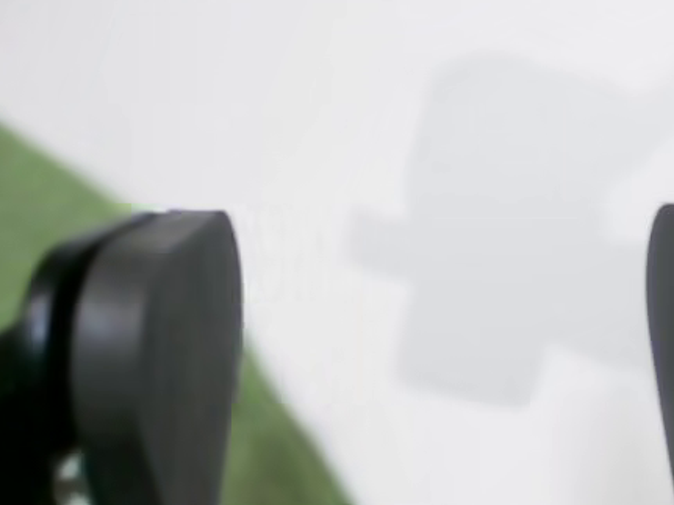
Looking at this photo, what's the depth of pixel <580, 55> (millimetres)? 192
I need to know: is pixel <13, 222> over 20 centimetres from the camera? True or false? True
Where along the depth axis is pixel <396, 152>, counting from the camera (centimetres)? 20.9
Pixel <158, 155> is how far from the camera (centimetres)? 23.6
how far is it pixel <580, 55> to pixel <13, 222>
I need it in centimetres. 16.2
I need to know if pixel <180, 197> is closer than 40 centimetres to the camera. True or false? True
